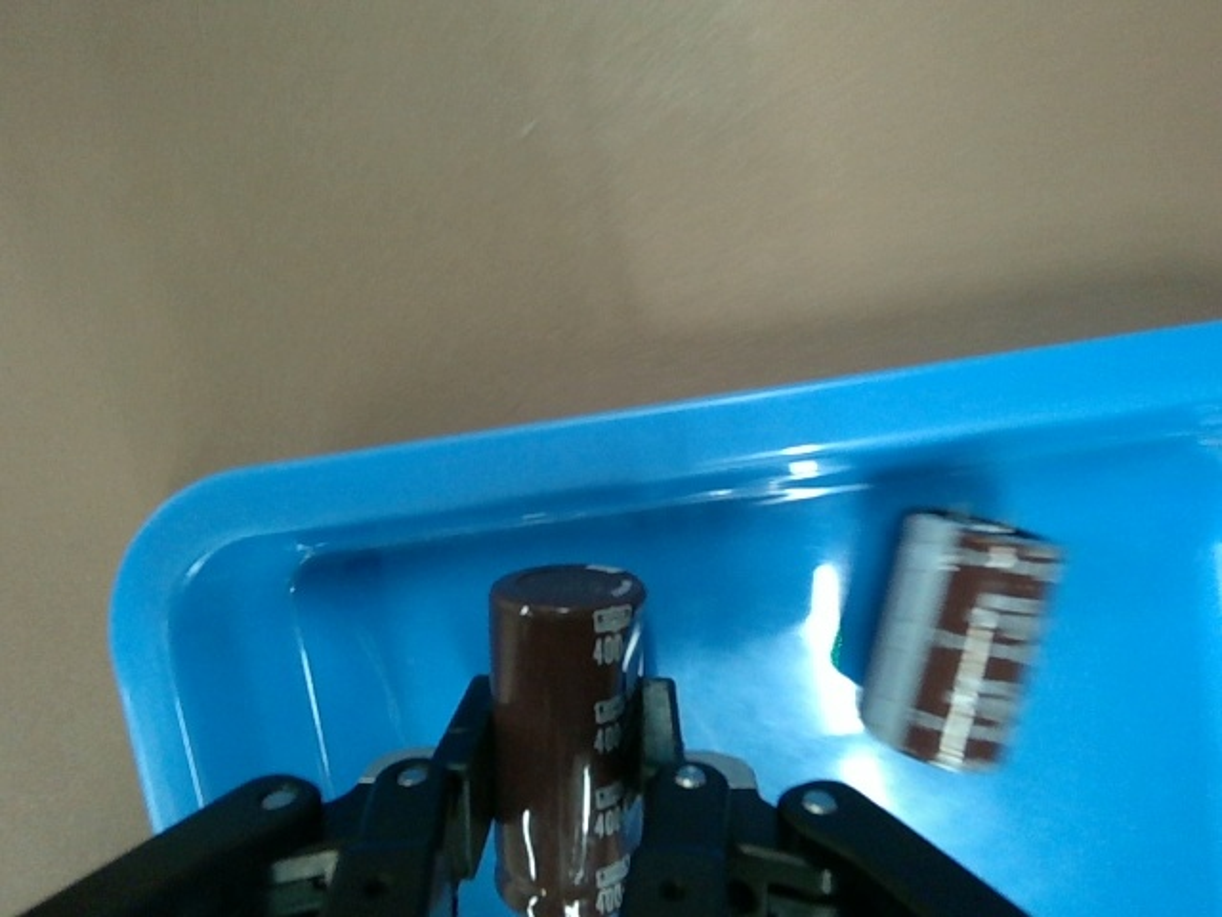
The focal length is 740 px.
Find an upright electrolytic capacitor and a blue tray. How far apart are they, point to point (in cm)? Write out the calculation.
Upright electrolytic capacitor: at (568, 660), depth ≈ 12.6 cm
Blue tray: at (210, 574), depth ≈ 14.8 cm
Difference in the image plane ≈ 7.4 cm
Depth difference = 14.8 - 12.6 = 2.2 cm
Total distance = √(difference in the image plane² + depth difference²) = √(7.4² + 2.2²) = 7.7 cm
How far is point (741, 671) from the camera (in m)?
0.17
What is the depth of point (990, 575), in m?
0.14
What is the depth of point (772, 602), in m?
0.17
